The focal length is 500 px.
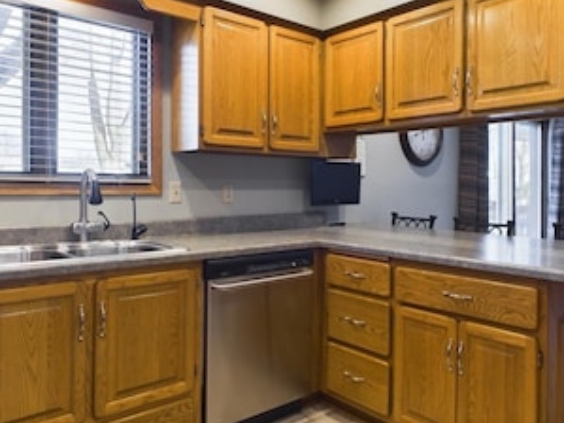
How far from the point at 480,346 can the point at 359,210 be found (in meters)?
1.87

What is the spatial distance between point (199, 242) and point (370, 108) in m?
1.24

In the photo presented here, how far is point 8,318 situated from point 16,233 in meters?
0.66

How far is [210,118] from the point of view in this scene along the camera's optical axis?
8.77ft

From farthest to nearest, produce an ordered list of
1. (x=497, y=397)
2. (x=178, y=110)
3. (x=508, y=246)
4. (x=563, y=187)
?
(x=563, y=187), (x=178, y=110), (x=508, y=246), (x=497, y=397)

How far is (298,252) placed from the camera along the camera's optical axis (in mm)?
2581

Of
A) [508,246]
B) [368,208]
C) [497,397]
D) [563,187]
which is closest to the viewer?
[497,397]

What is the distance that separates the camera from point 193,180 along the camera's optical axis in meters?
2.92

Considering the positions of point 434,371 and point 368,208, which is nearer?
point 434,371

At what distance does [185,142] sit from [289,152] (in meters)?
0.63

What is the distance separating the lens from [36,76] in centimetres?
245

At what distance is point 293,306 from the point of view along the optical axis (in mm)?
2563

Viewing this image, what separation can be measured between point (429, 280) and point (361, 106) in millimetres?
1246

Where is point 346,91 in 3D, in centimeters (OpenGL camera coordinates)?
(42, 76, -302)

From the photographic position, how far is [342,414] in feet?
8.79

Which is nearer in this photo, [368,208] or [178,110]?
[178,110]

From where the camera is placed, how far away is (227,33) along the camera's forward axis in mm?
2717

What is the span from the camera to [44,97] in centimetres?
248

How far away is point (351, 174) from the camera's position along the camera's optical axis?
11.2ft

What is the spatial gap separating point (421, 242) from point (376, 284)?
345mm

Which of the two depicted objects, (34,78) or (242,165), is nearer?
(34,78)

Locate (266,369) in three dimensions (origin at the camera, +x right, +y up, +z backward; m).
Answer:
(-0.05, -0.75, -2.50)

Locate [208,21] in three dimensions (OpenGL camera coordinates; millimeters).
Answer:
(-377, 1029, -2651)
